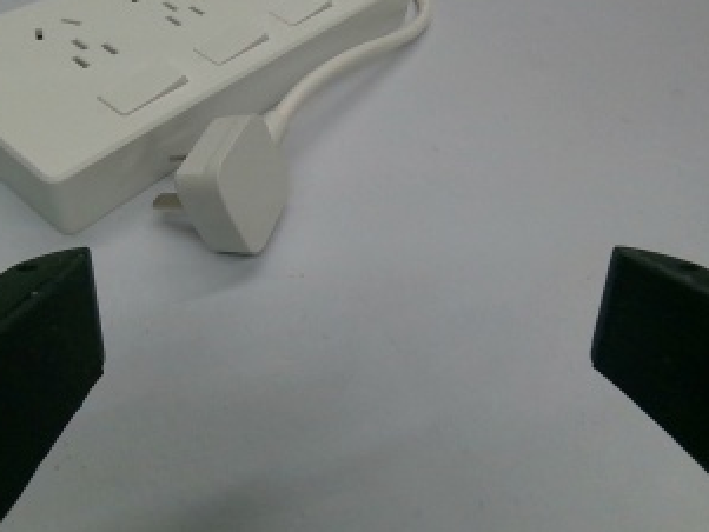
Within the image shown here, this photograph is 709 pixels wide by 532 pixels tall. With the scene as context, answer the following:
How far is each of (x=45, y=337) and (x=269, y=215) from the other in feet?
0.330

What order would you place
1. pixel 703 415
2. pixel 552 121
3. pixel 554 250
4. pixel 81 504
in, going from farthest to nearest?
pixel 552 121
pixel 554 250
pixel 81 504
pixel 703 415

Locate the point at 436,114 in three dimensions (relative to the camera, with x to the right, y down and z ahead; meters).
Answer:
(0.037, -0.068, 0.233)

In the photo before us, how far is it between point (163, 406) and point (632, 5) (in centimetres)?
37.3

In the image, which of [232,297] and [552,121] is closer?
[232,297]

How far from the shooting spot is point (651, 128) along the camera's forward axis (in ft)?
0.856

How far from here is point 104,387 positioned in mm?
132

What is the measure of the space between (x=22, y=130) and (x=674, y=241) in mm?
242

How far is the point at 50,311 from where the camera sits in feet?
0.234

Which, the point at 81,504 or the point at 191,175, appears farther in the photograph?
the point at 191,175

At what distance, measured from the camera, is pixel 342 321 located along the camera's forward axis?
0.525ft

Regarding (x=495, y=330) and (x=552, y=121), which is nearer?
(x=495, y=330)

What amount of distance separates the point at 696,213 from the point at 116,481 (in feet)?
0.793

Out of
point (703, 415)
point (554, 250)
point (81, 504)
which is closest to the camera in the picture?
point (703, 415)

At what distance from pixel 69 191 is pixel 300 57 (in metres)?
0.110

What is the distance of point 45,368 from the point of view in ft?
0.230

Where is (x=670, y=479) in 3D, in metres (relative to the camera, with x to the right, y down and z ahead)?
(0.089, 0.061, 0.153)

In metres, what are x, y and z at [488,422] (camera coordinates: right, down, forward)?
(0.038, 0.045, 0.151)

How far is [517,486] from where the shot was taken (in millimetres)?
142

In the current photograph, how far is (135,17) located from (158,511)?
0.588ft

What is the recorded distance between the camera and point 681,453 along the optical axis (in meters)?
0.159

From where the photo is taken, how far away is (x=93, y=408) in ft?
0.421

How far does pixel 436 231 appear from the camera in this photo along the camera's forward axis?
191 mm
